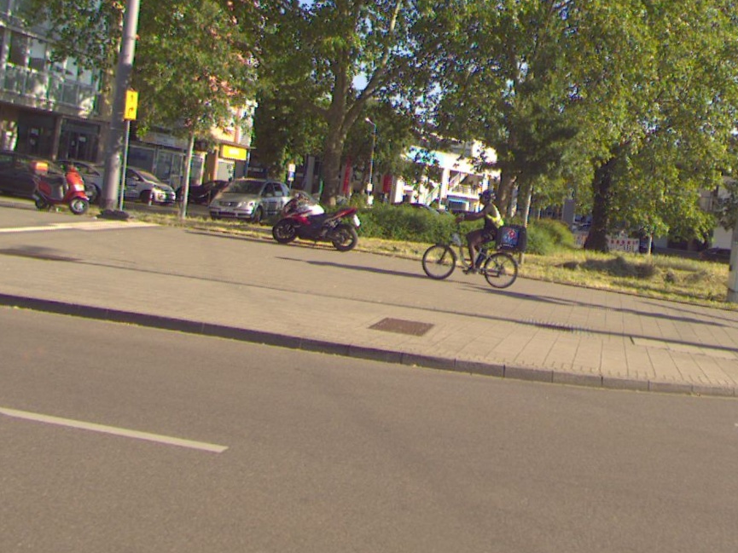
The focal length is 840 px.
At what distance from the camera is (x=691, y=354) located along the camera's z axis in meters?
11.3

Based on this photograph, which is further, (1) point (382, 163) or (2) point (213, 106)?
(1) point (382, 163)

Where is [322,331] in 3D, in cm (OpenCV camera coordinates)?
(-46, 55, 919)

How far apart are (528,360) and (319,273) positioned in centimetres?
733

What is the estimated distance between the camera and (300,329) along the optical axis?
916 cm

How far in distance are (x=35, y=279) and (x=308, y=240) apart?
9.51 m

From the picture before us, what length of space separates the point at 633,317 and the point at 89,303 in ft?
30.1

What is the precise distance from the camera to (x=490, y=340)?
10025mm

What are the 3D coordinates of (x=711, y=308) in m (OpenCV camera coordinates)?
(7.51, 0.70, 17.61)

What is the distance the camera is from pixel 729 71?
34924mm

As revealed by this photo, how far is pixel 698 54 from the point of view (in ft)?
114

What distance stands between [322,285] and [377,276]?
207cm

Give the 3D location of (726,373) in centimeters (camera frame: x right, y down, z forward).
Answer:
(426, 114, 963)

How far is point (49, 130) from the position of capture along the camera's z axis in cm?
3960

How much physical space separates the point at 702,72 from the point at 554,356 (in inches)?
1311

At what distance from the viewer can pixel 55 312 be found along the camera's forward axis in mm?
9139

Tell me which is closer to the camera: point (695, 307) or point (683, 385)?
point (683, 385)

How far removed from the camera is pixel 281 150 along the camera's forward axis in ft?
222

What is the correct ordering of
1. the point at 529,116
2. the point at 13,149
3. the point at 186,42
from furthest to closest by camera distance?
the point at 13,149, the point at 186,42, the point at 529,116

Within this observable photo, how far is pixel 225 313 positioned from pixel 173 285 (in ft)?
8.34

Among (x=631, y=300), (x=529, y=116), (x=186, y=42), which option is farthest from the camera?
(x=186, y=42)

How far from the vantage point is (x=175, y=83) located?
22.7 meters

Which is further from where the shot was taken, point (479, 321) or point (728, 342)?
point (728, 342)
